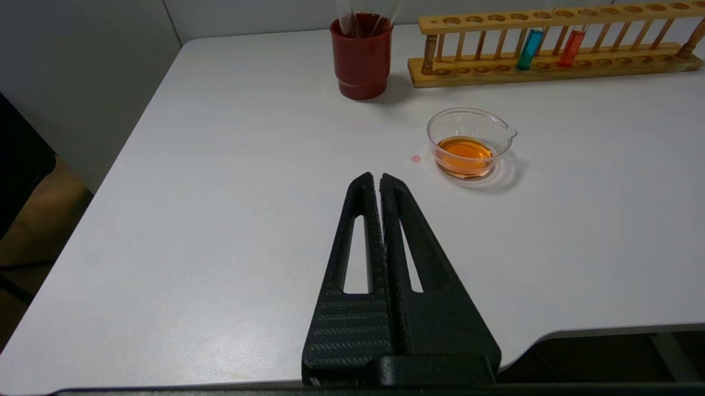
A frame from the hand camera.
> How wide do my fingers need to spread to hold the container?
About 3.5 in across.
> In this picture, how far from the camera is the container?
16.5 in.
